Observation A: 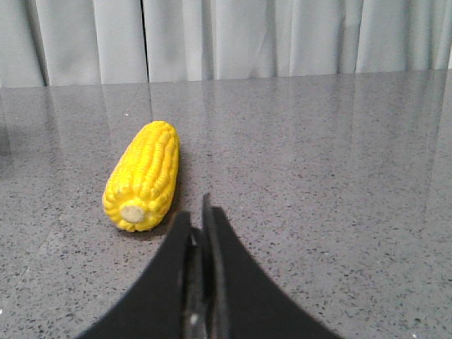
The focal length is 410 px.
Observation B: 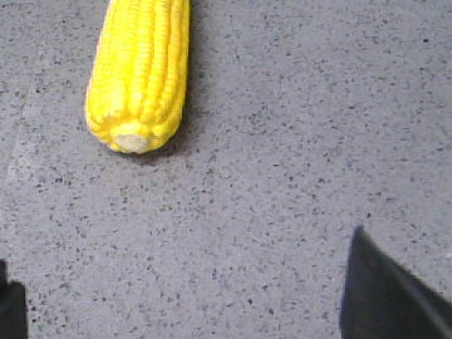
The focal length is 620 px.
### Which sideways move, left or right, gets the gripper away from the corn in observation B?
right

